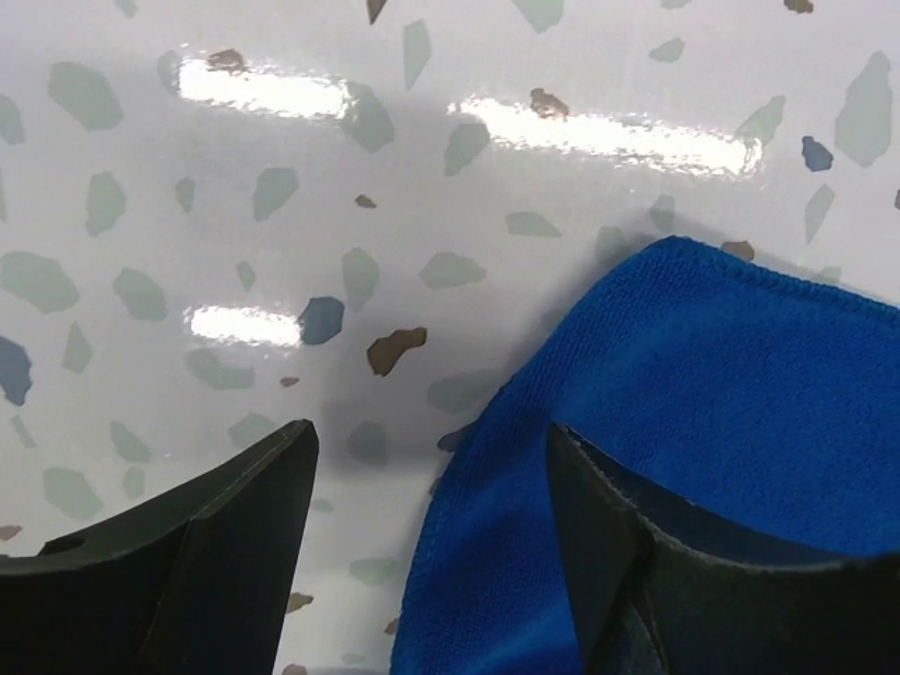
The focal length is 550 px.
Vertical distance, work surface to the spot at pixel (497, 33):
0 mm.
